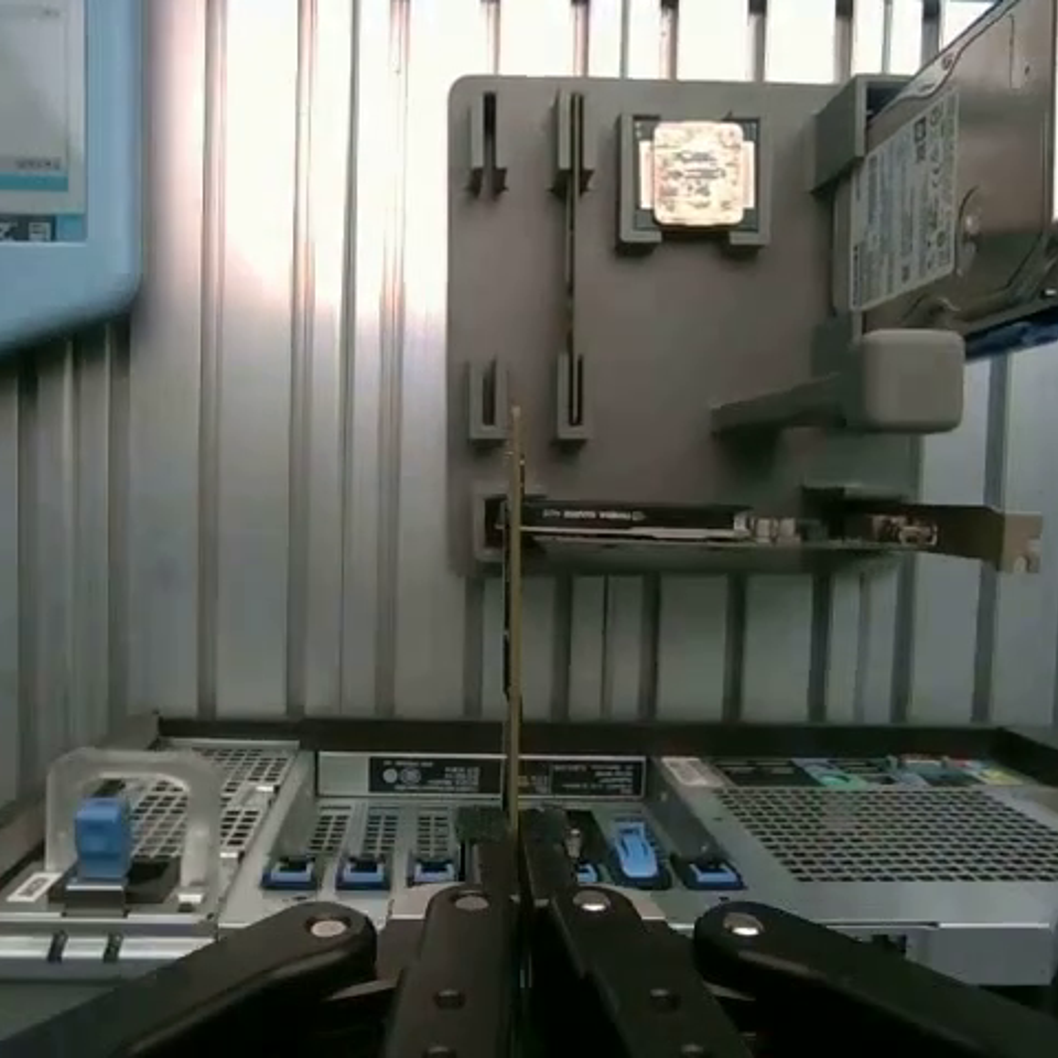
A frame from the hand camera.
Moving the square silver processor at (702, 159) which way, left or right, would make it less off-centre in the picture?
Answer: left
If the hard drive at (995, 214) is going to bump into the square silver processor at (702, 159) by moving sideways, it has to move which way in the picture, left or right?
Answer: left
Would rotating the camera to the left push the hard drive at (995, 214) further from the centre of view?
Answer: yes
